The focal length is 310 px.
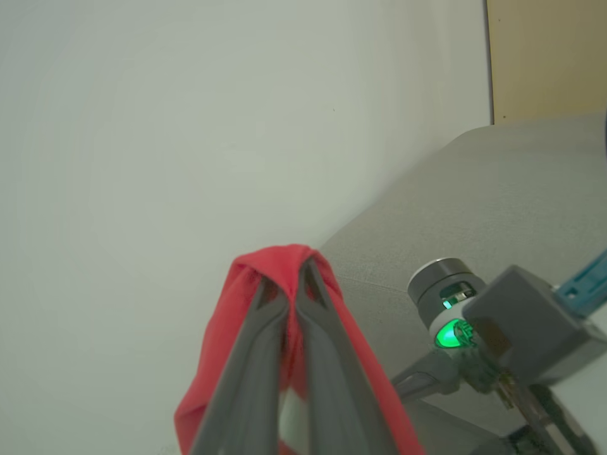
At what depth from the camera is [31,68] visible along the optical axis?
1.301ft

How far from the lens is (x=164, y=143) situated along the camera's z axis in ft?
1.764

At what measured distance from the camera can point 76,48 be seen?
1.401 feet

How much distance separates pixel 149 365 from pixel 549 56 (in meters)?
1.965

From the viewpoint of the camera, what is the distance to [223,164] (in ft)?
2.030

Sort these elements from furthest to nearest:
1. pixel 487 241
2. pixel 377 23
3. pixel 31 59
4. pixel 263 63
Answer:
pixel 377 23 > pixel 263 63 > pixel 487 241 > pixel 31 59

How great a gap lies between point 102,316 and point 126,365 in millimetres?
103

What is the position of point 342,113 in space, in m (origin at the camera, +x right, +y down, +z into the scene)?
(0.107, -0.313, 0.842)

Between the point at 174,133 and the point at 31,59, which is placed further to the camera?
the point at 174,133

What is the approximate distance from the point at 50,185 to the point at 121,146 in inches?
4.64

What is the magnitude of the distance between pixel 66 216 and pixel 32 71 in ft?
0.683

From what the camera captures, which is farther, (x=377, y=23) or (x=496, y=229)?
(x=377, y=23)

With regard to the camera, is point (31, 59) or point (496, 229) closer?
point (31, 59)

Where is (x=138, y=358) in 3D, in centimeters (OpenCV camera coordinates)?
(-29.5, 23.6, 54.9)

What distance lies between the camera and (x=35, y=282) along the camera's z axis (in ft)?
1.425

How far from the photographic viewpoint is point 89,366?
1.627 feet

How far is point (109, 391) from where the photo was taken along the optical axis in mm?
521

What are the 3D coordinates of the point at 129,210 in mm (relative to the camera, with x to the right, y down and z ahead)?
(-293, -28, 513)

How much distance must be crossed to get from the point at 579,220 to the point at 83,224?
2.631 ft

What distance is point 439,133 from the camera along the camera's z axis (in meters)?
1.259

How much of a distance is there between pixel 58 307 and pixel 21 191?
0.181 m

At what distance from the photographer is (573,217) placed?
0.515 metres

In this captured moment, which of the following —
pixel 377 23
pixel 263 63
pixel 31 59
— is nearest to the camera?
pixel 31 59
